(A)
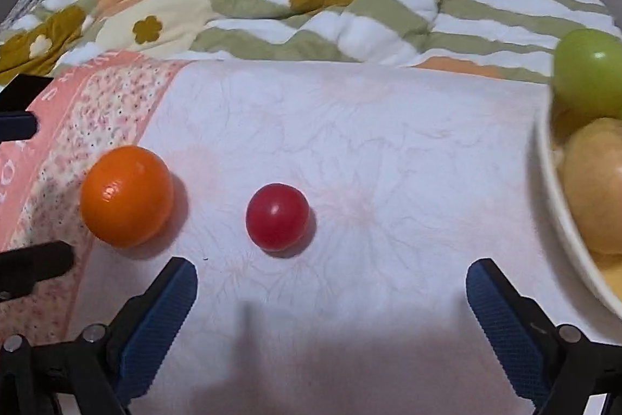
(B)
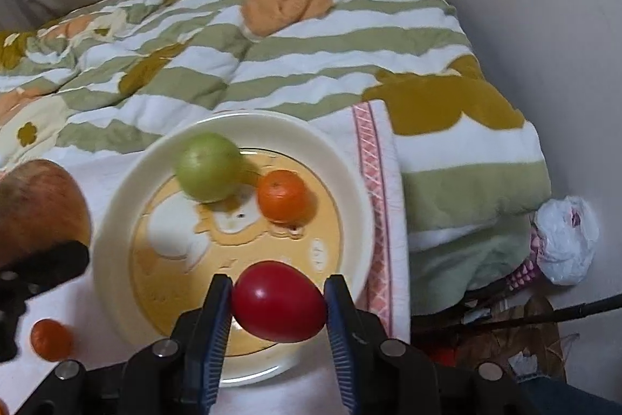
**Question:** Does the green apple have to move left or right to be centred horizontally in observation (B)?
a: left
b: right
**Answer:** b

